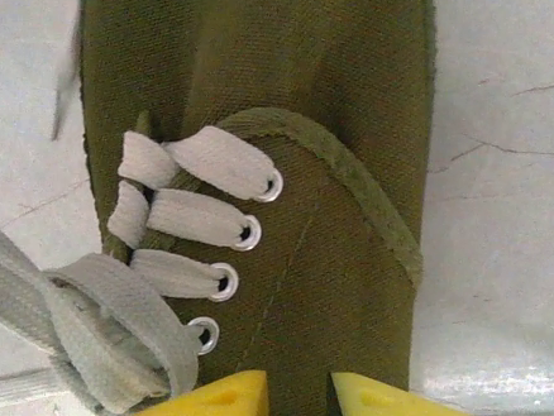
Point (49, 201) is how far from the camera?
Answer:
~19.8 cm.
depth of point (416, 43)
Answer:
~11.3 cm.
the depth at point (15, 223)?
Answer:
~20.5 cm.
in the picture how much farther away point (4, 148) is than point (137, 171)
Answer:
~9.3 cm.
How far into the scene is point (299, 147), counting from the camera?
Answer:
~10.9 cm.
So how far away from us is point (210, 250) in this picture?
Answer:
~10.6 cm.
